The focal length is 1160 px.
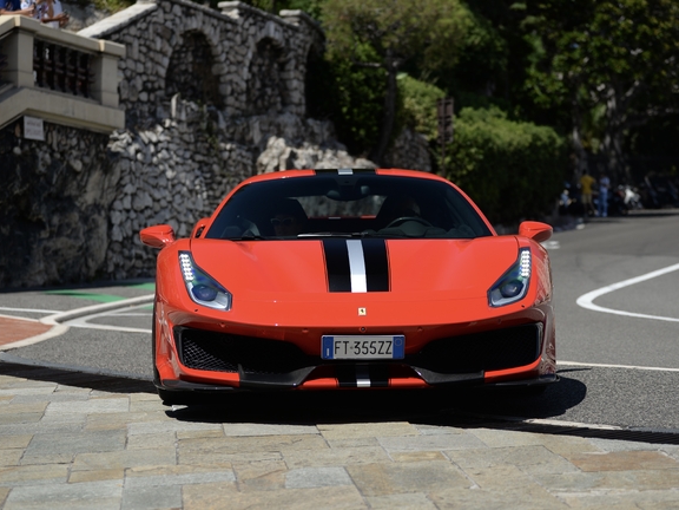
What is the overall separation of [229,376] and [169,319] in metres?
0.45

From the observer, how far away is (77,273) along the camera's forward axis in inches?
689

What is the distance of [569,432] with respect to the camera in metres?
5.39

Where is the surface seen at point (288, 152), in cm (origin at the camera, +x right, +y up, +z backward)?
(-103, 206, -2348)

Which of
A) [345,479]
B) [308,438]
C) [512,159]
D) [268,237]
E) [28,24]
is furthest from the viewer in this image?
[512,159]

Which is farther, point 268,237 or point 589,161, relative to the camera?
point 589,161

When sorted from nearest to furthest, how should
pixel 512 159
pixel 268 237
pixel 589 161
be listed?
pixel 268 237 < pixel 512 159 < pixel 589 161

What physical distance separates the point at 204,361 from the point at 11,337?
4.80 metres

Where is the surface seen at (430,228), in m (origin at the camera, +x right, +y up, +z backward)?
(0.54, 0.16, -6.91)

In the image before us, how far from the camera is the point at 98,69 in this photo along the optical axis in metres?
17.9

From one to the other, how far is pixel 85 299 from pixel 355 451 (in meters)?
10.1

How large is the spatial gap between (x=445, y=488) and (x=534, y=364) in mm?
1664

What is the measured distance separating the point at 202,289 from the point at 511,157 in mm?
26562

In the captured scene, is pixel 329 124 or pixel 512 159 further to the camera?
pixel 512 159

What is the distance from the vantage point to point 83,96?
17645 mm

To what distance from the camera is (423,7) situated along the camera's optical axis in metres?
27.0

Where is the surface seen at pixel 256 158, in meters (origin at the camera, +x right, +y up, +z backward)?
(-1.67, 1.93, -23.38)

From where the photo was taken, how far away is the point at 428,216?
706cm

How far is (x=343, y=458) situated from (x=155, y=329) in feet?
5.71

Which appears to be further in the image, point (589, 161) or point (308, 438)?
point (589, 161)

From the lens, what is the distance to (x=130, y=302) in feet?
46.2

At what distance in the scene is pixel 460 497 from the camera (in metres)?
4.13

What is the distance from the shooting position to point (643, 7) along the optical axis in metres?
40.3
